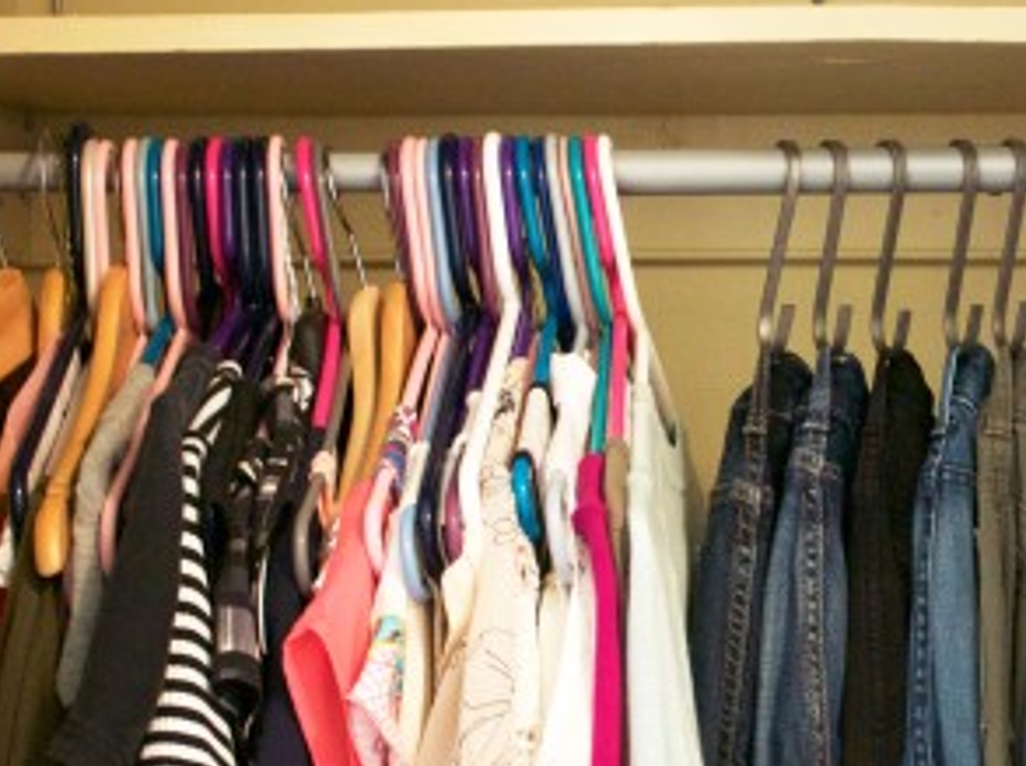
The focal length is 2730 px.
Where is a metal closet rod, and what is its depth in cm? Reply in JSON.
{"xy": [929, 166], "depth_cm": 156.6}
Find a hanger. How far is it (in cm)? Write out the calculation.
Location: (92, 386)
Endpoints: (50, 575), (127, 152)
Size in the image = √((127 - 50)² + (575 - 152)²) = 430 px
True size ≈ 24.1 cm
Distance from the camera = focal length × true size / size in the image = 2730 × 24.1 / 430 = 153.0 cm
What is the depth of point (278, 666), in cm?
144.8
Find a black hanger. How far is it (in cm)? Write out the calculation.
Location: (887, 257)
Endpoints: (884, 355), (894, 141)
Size in the image = √((894 - 884)² + (355 - 141)²) = 214 px
True size ≈ 12.2 cm
Distance from the camera = focal length × true size / size in the image = 2730 × 12.2 / 214 = 155.6 cm
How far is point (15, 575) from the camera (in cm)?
146.0
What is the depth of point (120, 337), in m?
1.540
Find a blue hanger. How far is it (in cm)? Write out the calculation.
Location: (593, 292)
Endpoints: (576, 138), (604, 445)
Size in the image = √((604 - 576)² + (445 - 138)²) = 308 px
True size ≈ 17.4 cm
Distance from the camera = focal length × true size / size in the image = 2730 × 17.4 / 308 = 154.2 cm
